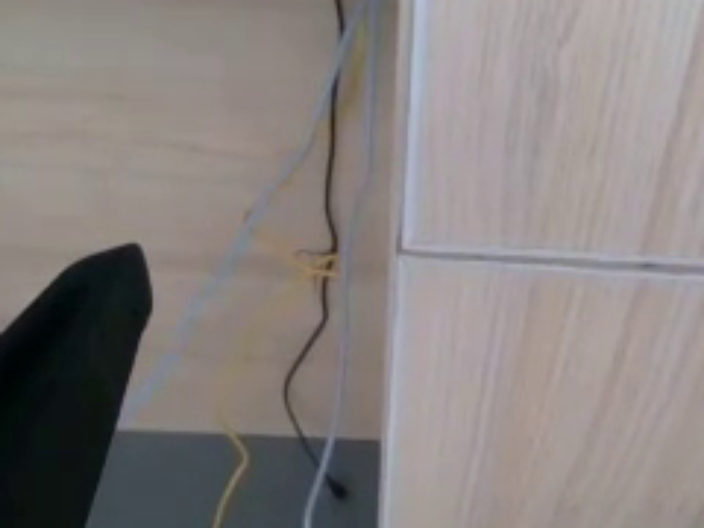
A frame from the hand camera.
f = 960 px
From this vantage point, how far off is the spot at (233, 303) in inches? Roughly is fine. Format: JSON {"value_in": 39}
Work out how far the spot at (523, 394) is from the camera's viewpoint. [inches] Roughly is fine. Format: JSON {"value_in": 15}
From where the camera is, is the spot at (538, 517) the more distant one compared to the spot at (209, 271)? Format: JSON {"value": false}
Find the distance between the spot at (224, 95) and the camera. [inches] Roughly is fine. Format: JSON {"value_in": 33}
